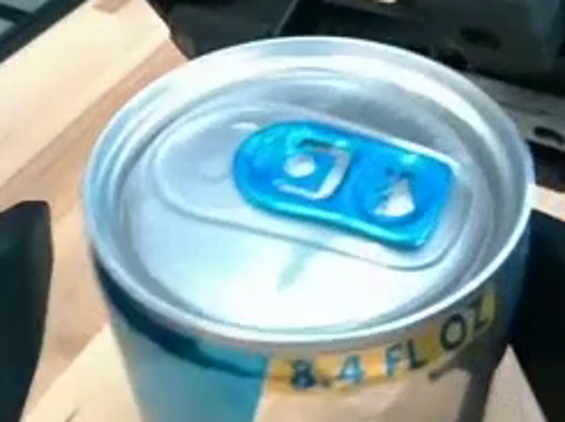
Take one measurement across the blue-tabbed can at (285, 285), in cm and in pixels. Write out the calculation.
Actual span ≈ 5.1 cm
Opposite edges: (102, 285), (520, 285)
Span in the image = 520 - 102 = 418 px
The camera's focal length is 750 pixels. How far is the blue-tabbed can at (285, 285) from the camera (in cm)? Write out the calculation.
Distance = focal length * actual span / span in the image = 750 * 5.1 / 418 = 9.2 cm
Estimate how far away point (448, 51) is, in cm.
13.8
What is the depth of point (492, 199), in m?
0.09
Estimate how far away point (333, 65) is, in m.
0.11
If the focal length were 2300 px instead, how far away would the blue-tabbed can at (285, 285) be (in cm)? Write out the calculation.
Distance = focal length * actual span / span in the image = 2300 * 5.1 / 418 = 28.1 cm
